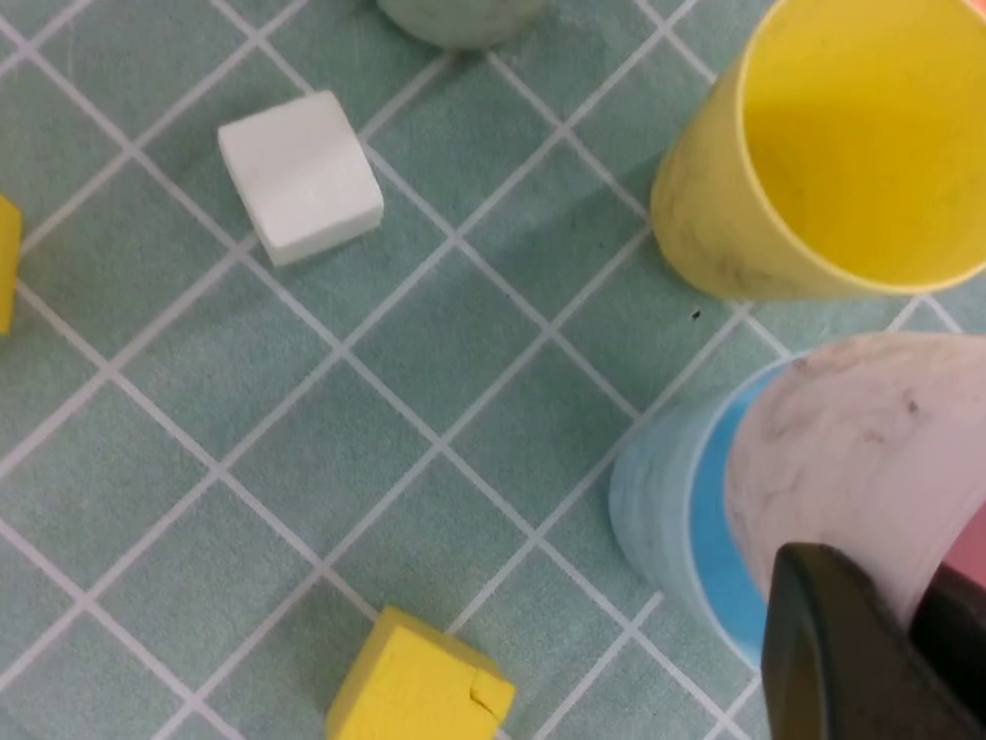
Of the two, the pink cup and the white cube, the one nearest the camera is the pink cup.
